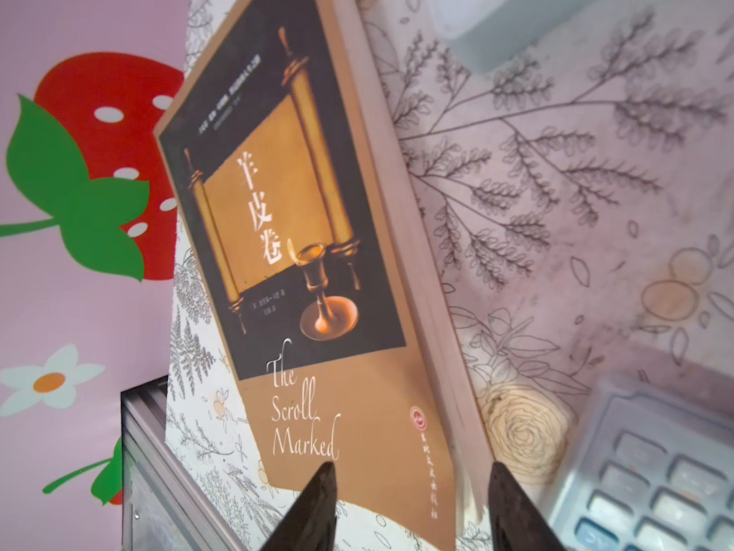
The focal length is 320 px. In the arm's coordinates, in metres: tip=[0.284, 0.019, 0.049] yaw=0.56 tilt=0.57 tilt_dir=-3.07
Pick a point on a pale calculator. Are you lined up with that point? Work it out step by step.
Pale calculator: pixel (677, 488)
Where the gripper would land: (444, 435)
Offset right in the image ≈ 0.067 m
Offset up in the image ≈ 0.004 m
Image right, in the arm's axes = (cos(yaw), sin(yaw)) = (cos(0.56), sin(0.56)) = (0.847, 0.531)
Image up, in the arm's axes = (-sin(yaw), cos(yaw)) = (-0.531, 0.847)
Move = offset right · image right + offset up · image up = 0.067 · (0.847, 0.531) + 0.004 · (-0.531, 0.847) = (0.055, 0.039) m
Target = tip + move = (0.284, 0.019) + (0.055, 0.039) = (0.339, 0.058) m
Length of the move = √(0.055² + 0.039²) = 0.067 m
Lined up (within 0.02 m)? 0.067 ≥ 0.02, so no
